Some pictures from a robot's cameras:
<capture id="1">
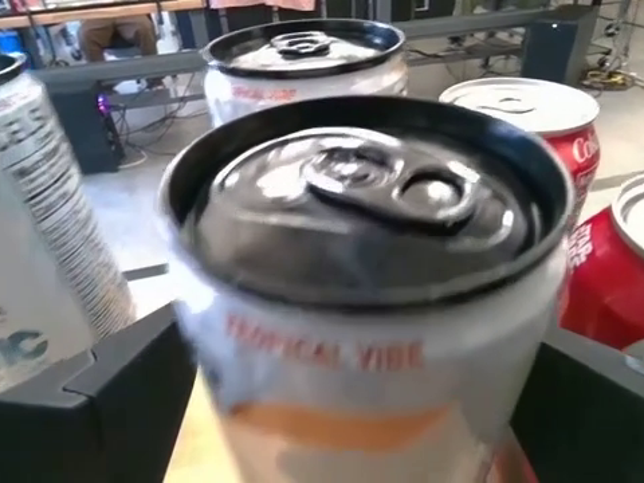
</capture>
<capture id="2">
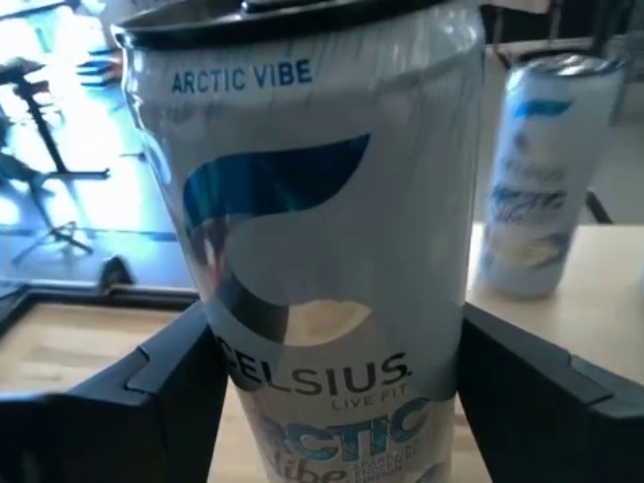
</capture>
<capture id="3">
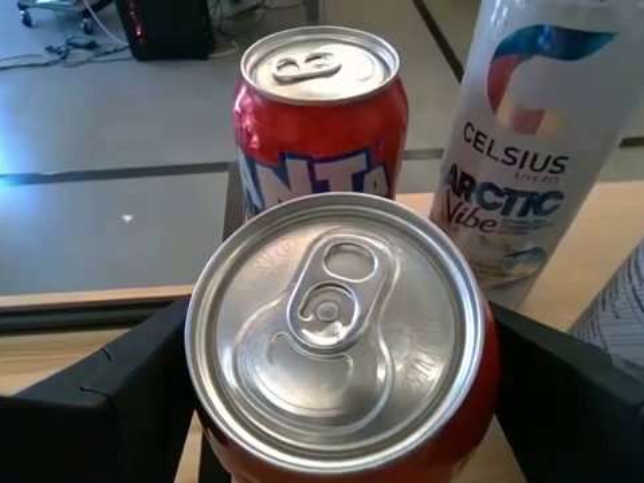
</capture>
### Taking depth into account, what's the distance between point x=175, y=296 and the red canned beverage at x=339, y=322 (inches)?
approximately 13.7 in

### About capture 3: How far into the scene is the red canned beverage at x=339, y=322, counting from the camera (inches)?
approximately 3.2 in

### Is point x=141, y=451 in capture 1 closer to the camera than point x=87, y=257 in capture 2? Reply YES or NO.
YES

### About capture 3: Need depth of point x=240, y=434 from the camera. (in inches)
approximately 2.9 in

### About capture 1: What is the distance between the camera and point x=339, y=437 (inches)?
approximately 2.5 in

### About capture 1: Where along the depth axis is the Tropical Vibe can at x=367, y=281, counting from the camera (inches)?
approximately 2.4 in

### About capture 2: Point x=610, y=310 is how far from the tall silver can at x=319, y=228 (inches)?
approximately 12.2 in

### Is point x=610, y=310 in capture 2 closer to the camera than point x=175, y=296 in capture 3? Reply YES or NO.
YES

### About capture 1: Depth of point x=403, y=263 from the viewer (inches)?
approximately 2.5 in

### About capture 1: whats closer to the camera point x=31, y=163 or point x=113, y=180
point x=31, y=163

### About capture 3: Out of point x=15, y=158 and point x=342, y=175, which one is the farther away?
point x=15, y=158

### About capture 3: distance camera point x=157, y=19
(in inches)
approximately 103.2 in

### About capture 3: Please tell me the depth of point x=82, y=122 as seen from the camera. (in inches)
approximately 88.7 in

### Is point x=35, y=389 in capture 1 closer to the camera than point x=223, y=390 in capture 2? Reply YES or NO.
YES

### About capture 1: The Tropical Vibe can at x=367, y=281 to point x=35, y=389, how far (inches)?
approximately 2.0 in

